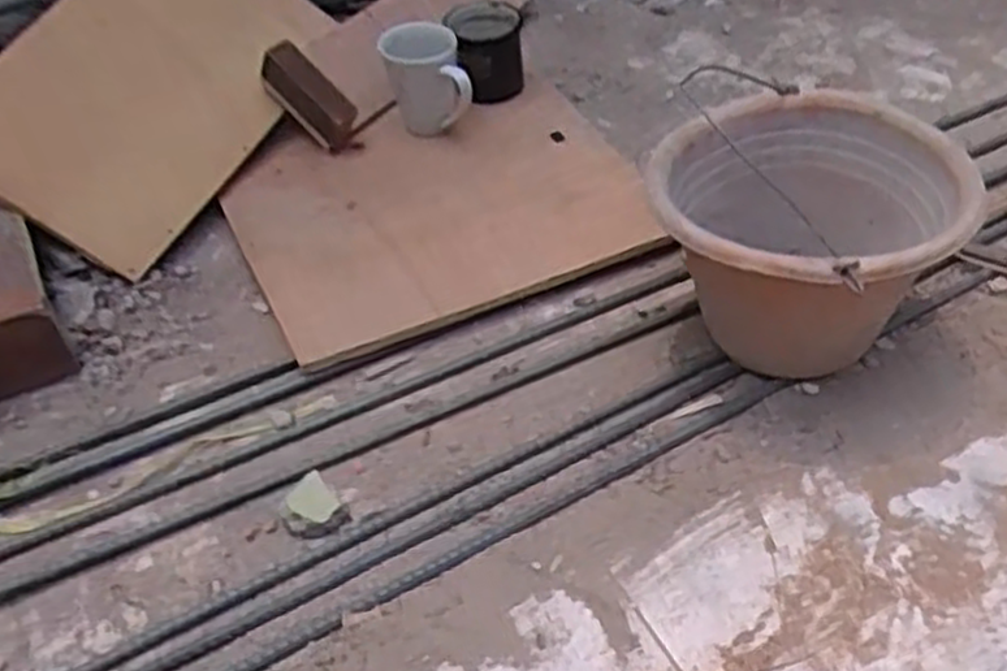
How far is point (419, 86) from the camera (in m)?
1.031
